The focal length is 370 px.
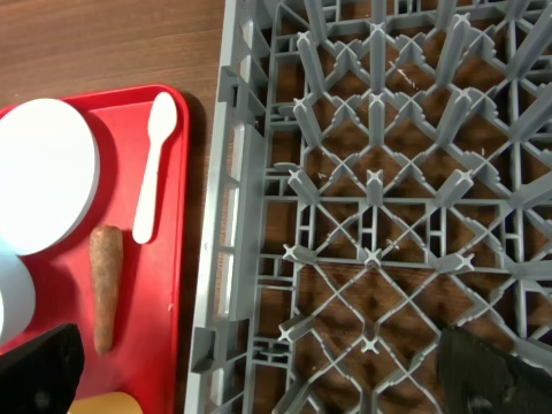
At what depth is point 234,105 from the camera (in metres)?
0.294

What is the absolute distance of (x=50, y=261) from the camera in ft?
1.334

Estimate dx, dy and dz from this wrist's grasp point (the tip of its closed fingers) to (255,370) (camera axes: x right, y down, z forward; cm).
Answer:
(-1.3, 10.7, 22.8)

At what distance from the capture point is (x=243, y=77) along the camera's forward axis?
12.06 inches

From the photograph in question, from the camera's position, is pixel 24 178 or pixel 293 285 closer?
pixel 293 285

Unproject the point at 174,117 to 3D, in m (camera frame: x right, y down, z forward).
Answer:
(-0.107, -0.094, 0.388)

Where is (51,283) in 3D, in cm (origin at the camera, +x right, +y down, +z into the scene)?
(-24.9, 8.5, 40.1)

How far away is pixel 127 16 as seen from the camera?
450 millimetres

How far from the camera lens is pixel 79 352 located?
3.61 inches

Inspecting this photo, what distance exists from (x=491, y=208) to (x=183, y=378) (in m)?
0.303

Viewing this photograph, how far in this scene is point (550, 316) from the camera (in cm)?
27.6

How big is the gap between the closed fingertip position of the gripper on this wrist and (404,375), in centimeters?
22.1

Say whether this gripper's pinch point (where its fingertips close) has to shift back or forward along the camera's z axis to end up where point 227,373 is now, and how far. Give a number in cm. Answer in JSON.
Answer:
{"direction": "forward", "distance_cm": 18.8}

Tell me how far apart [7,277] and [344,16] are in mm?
430

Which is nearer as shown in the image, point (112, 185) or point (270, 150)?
point (270, 150)

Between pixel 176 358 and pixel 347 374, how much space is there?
15.6 cm

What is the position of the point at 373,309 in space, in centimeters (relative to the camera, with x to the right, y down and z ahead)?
(7.9, 8.5, 31.0)

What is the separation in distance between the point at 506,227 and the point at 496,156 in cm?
5.6

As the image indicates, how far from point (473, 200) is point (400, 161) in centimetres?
6.3

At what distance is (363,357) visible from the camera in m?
0.305

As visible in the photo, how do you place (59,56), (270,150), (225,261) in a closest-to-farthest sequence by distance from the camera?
1. (225,261)
2. (270,150)
3. (59,56)

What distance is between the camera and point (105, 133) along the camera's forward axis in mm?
419

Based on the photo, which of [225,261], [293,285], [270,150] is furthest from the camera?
[270,150]

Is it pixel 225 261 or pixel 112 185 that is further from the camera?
pixel 112 185

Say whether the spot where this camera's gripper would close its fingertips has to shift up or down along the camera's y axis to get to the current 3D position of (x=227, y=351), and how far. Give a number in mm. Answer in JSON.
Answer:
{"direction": "down", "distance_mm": 75}

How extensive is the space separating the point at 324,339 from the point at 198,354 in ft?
0.382

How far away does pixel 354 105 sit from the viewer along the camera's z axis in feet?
1.099
